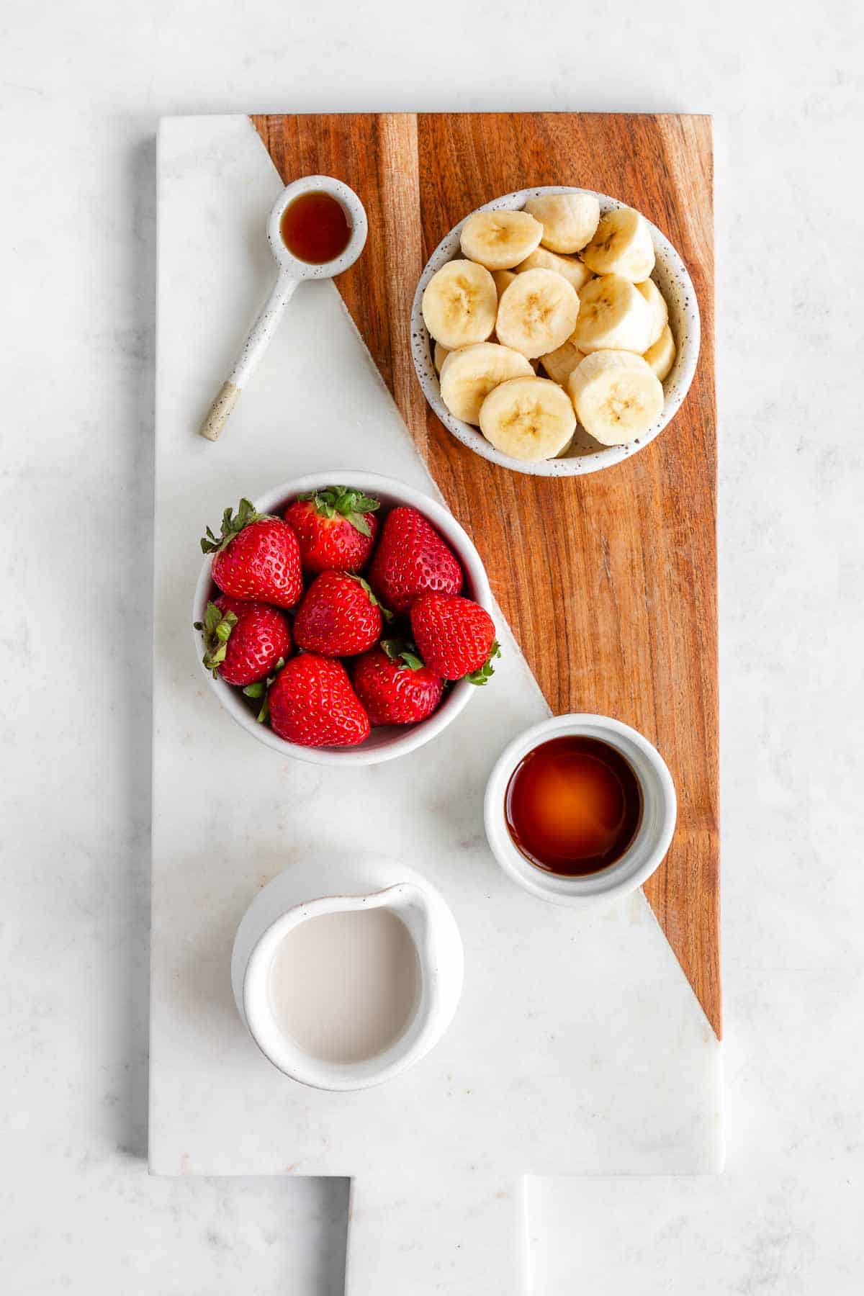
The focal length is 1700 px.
what's the real distance the white bowl of strawberries at (343, 617) to the strawberry at (255, 557)
Report lengths in m.
Answer:
approx 0.039 meters
What's the straight distance from the point at (21, 1077) over to the white ceramic pitcher at (341, 900), in m?
Answer:
I get 0.206 meters.
how far away is the white ceramic pitcher at (341, 900) from the camera in this shot
Report lengths in m.
Answer:
Around 0.627 meters.
distance from camera to the white ceramic spoon at (285, 286), in m?
Answer:
The white ceramic spoon at (285, 286) sits about 0.697 meters away.
0.25 meters — is the strawberry at (255, 557) closer than that to the camera? Write 1 for yes and 0 for no.
Answer:
0
What's the distance to the point at (515, 437) from the camera position, in m?
Answer:
I'd estimate 0.659 meters.
